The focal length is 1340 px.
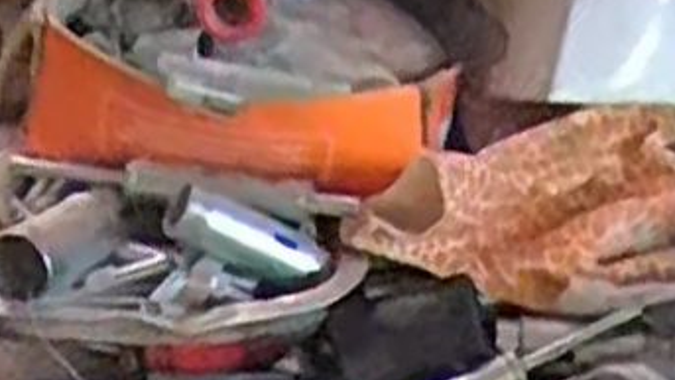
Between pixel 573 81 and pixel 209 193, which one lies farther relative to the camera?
pixel 573 81

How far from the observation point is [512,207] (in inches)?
23.00

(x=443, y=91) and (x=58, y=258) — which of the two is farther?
(x=443, y=91)

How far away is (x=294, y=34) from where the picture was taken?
24.41 inches

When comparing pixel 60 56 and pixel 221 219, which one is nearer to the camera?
pixel 221 219

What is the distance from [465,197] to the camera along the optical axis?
540 millimetres

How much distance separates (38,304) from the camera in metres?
0.525

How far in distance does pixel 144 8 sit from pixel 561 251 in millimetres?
262

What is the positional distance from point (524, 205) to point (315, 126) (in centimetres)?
9.7

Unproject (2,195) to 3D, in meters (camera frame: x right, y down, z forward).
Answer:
(-0.150, 0.003, 0.603)

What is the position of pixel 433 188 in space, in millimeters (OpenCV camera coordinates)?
(38, -1, 528)

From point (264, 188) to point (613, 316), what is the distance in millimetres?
154

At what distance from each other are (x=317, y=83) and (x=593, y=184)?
0.132m

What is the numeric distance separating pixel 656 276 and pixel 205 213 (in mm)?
190

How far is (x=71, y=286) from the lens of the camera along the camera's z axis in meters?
0.540

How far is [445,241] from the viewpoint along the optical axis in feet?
1.882

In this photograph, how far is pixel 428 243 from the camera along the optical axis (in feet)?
1.852

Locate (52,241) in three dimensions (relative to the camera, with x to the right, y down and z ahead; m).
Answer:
(-0.115, 0.021, 0.538)

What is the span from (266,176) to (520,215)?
0.112m

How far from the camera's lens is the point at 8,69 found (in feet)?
2.271

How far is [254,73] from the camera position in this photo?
0.596m
